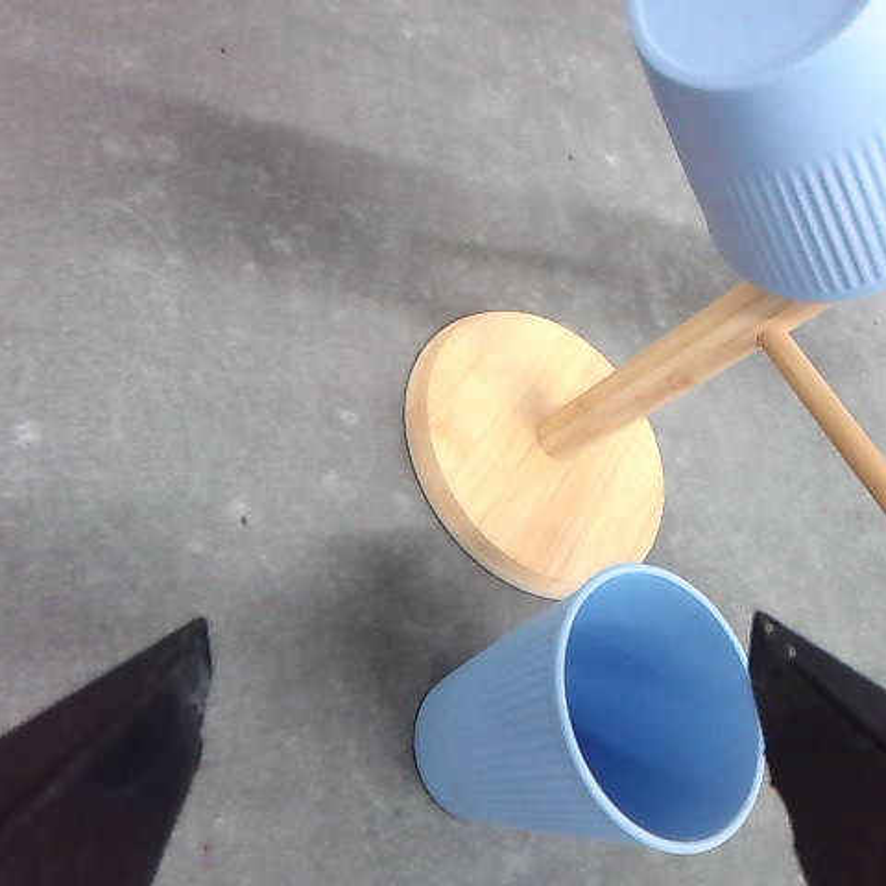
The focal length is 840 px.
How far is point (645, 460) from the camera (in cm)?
44.3
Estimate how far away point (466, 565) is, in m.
0.369
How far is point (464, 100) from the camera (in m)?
0.509
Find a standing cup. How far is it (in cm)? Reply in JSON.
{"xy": [606, 741], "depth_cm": 32.0}
